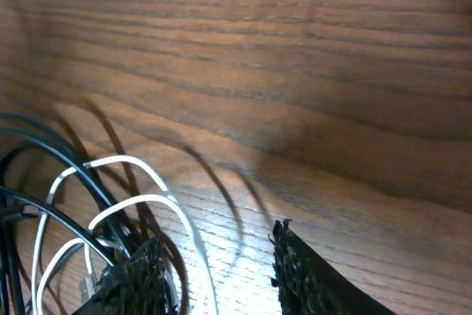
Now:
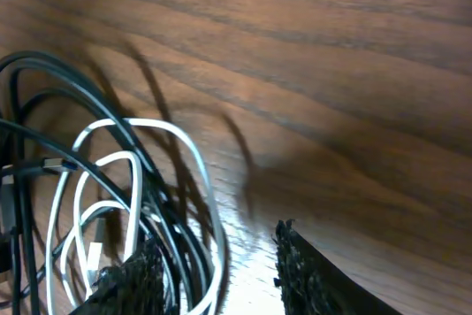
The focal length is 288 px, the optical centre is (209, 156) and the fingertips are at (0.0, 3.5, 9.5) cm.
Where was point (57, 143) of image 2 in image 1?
[30, 197]
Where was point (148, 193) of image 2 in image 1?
[112, 229]
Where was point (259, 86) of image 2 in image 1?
[196, 133]
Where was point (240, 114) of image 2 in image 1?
[183, 157]
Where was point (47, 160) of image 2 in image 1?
[26, 206]
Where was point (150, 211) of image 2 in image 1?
[116, 244]
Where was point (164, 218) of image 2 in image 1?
[127, 249]
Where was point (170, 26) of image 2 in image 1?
[121, 86]
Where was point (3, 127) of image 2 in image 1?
out of view
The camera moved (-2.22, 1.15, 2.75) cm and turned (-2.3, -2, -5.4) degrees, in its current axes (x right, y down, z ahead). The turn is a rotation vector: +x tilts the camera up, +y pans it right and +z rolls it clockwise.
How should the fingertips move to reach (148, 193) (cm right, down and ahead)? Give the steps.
Match in image 1: (112, 229)
Lens distortion: small
With the camera's turn undone = (112, 229) rotated by (2.3, 2, 5.4) degrees = (118, 207)
Parallax in x = 118 - 148 = -30 px
Pixels from centre = 118 - 209 = -91 px
Depth = (focal length * move right - pixels from centre * move ahead) / parallax = (288 * (-2.22) - (-91) * 2.75) / (-30) = (-639.36 - (-250.25)) / (-30) = -389.11 / (-30) = 13.0 cm
Right of the camera = (x - centre x) * depth / focal length = (148 - 209) * 13.0 / 288 = -2.8 cm
Down from the camera = (y - centre y) * depth / focal length = (193 - 156) * 13.0 / 288 = 1.7 cm
Offset = (right, down, depth) - fingertips = (-2.8, 1.7, 13.0) - (0.0, 3.5, 9.5) = (-2.8, -1.8, 3.5) cm
Between the fingers? no
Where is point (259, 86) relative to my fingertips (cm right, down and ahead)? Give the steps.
Match in image 1: (196, 133)
Lens distortion: small
With the camera's turn undone = (196, 133) rotated by (2.3, 2, 5.4) degrees = (209, 121)
Parallax in x = 209 - 259 = -50 px
Pixels from centre = 209 - 209 = 0 px
Depth = (focal length * move right - pixels from centre * move ahead) / parallax = (288 * (-2.22) - 0 * 2.75) / (-50) = (-639.36 - 0) / (-50) = -639.36 / (-50) = 12.8 cm
Right of the camera = (x - centre x) * depth / focal length = (259 - 209) * 12.8 / 288 = 2.2 cm
Down from the camera = (y - centre y) * depth / focal length = (86 - 156) * 12.8 / 288 = -3.1 cm
Offset = (right, down, depth) - fingertips = (2.2, -3.1, 12.8) - (0.0, 3.5, 9.5) = (2.2, -6.6, 3.3) cm
Between the fingers? no
